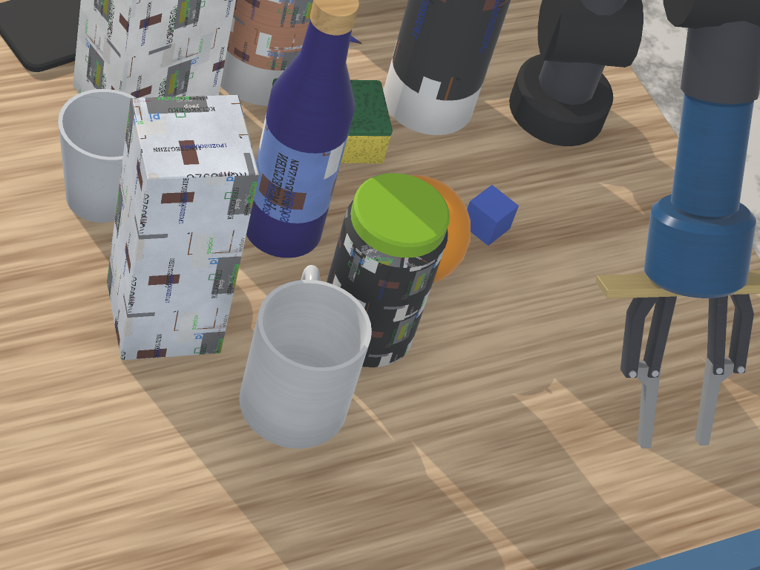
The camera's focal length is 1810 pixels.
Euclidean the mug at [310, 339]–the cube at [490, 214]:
20 cm.
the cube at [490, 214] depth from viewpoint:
138 cm.
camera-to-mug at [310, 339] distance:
127 cm.
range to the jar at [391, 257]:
121 cm.
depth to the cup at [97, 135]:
134 cm.
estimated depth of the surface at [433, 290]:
136 cm.
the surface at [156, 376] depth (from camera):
126 cm.
